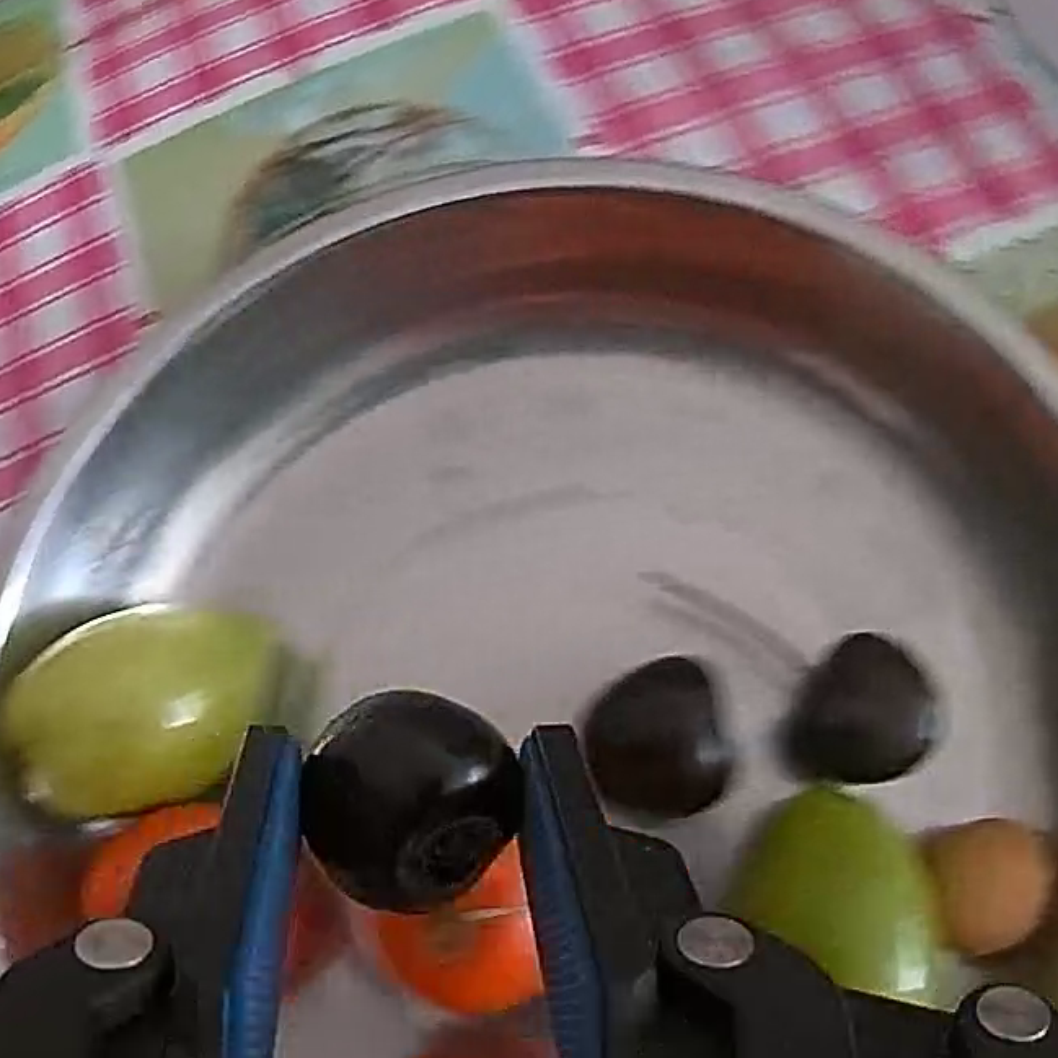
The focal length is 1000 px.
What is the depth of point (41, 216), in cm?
26.0
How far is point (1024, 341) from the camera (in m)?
0.158
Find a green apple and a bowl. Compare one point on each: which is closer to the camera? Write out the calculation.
Green apple: pixel (144, 709), depth ≈ 16.8 cm
Bowl: pixel (568, 245), depth ≈ 19.9 cm
Compare the depths: 16.8 < 19.9
Closer: green apple
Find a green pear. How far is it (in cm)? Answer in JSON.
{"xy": [837, 889], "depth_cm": 13.8}
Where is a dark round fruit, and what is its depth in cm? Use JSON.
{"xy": [413, 815], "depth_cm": 10.8}
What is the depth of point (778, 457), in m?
0.192
